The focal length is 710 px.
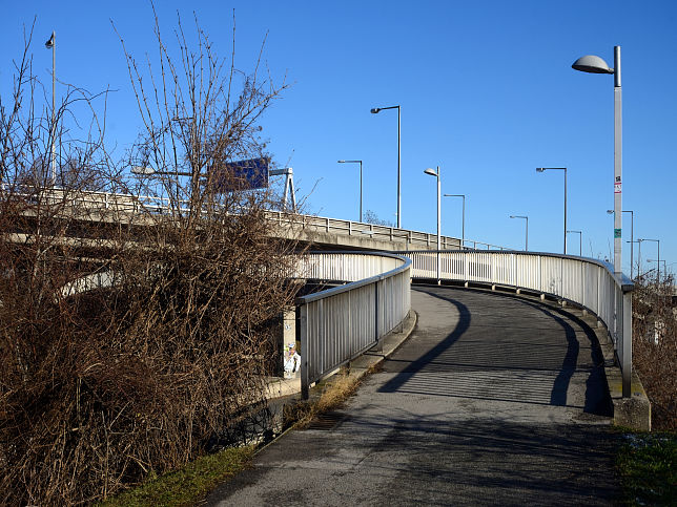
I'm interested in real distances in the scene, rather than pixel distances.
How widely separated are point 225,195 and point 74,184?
1.55m

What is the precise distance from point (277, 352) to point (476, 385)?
2245mm

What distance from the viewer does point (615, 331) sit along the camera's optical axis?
318 inches

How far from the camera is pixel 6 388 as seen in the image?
5.17 meters

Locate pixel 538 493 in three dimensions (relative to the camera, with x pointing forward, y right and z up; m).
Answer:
(4.58, 1.29, -1.55)

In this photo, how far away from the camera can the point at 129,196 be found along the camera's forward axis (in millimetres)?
6883

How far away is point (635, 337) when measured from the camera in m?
14.2

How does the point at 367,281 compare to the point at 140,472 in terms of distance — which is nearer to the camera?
the point at 140,472

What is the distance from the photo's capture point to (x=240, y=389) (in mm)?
6832

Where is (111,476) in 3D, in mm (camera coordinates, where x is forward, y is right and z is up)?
(5699, -1810, -1781)

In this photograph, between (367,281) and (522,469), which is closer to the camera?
(522,469)

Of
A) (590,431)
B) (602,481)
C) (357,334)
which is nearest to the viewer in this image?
(602,481)

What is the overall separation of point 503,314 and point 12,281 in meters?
11.1

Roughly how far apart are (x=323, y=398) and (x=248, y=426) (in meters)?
0.86

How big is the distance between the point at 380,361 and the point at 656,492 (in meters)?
5.16

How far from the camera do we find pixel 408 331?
12242mm

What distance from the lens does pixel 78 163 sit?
6.16 metres

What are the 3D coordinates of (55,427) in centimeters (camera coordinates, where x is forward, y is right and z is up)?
(541, -215, -132)

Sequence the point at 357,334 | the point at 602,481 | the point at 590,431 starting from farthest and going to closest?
the point at 357,334, the point at 590,431, the point at 602,481

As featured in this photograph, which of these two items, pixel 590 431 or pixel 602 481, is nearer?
pixel 602 481

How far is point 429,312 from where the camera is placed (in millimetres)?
15508

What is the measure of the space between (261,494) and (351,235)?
3783 centimetres

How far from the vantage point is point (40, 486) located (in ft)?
17.5
